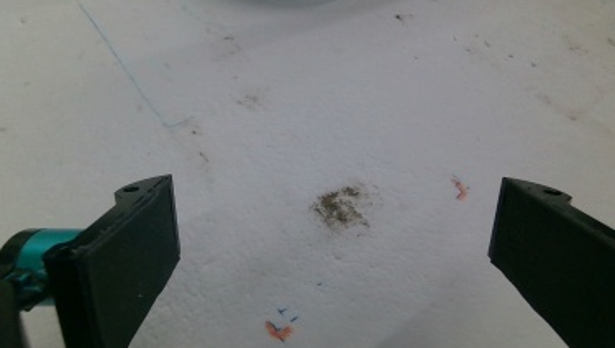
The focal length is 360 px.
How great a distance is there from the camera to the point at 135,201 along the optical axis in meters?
0.078

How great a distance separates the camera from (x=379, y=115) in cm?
18.5

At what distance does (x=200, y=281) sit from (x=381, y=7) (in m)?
0.217

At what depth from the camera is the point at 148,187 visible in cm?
8.5

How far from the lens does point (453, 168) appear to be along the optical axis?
169 mm

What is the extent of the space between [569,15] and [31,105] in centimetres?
35.4

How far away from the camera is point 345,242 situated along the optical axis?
141 millimetres

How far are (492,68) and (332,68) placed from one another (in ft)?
0.329

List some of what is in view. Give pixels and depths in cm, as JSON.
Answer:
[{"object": "tabletop", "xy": [304, 100], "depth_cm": 18.6}]

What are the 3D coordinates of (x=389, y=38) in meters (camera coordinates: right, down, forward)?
(0.052, -0.086, 0.227)

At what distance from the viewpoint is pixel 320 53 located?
21.1cm

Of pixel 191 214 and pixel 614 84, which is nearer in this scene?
pixel 191 214

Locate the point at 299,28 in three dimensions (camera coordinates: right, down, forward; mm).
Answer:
(-5, -92, 224)

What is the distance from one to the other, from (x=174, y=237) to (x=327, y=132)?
0.329 feet

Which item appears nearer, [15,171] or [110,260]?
[110,260]

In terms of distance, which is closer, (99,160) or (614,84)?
(99,160)

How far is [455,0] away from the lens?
264mm

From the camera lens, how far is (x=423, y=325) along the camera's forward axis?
125 mm
